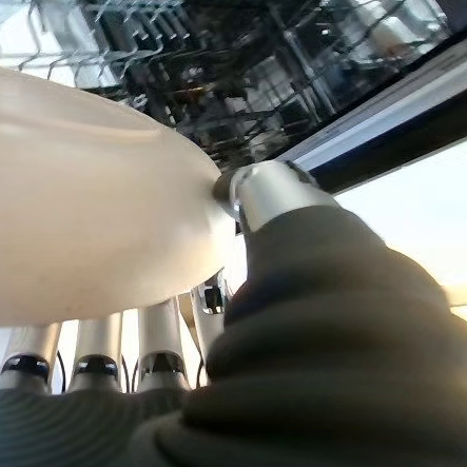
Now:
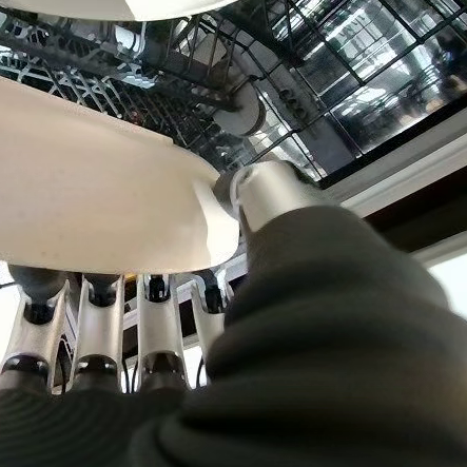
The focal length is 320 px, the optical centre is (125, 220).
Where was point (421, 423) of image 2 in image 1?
on the gripper
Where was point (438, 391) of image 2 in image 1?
on the gripper
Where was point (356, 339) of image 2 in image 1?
on the gripper
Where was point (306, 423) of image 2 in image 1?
on the gripper
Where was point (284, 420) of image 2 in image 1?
on the gripper
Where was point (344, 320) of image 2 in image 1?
on the gripper
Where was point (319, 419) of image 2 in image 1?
on the gripper
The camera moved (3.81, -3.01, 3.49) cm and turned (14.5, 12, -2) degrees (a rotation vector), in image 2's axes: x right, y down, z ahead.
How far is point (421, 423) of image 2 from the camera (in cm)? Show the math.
Same point in image 1: it moves with the camera, so can't triangulate
Depth by eye: about 3.6 cm
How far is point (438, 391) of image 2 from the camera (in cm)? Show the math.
Same point in image 1: it moves with the camera, so can't triangulate
Depth by eye: about 3.7 cm
